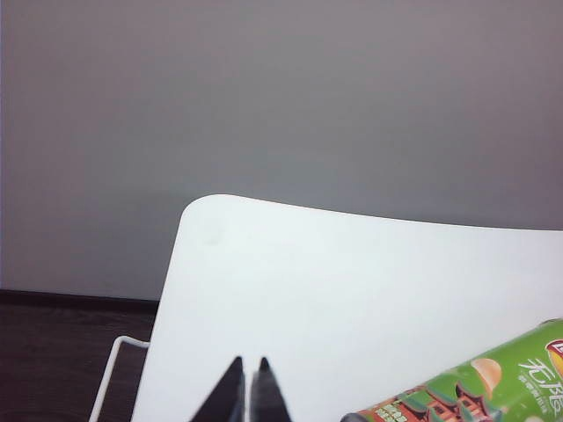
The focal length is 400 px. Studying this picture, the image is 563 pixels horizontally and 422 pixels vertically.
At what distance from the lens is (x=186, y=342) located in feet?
1.037

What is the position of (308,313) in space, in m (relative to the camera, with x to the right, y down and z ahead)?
(0.017, 0.091, 0.357)

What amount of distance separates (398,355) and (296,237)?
16.0 centimetres

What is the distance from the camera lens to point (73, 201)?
0.885 m

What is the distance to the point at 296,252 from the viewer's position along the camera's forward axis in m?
0.418

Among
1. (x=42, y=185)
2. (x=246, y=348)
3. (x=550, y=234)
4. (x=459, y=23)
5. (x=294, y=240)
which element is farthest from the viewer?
(x=42, y=185)

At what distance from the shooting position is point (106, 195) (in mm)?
876

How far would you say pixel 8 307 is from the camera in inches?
43.14

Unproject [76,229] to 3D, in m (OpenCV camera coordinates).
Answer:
(-0.496, 0.042, 0.939)

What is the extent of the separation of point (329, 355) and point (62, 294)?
99.9cm

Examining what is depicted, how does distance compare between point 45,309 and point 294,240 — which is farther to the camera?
point 45,309

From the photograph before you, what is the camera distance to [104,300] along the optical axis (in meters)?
1.109

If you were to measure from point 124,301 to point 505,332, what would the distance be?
100.2 cm

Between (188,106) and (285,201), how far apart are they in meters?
0.291

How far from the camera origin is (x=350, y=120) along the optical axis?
2.530 feet

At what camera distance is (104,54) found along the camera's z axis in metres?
0.682

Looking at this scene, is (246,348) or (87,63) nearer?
(246,348)

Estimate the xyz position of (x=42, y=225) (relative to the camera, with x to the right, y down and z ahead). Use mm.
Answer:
(-569, 31, 929)

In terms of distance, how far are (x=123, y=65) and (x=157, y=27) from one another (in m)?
0.093

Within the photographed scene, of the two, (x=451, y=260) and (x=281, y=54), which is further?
(x=281, y=54)

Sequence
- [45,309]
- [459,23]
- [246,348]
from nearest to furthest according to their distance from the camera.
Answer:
[246,348], [459,23], [45,309]

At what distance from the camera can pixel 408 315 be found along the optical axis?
0.373 metres

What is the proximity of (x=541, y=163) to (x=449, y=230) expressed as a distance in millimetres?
509
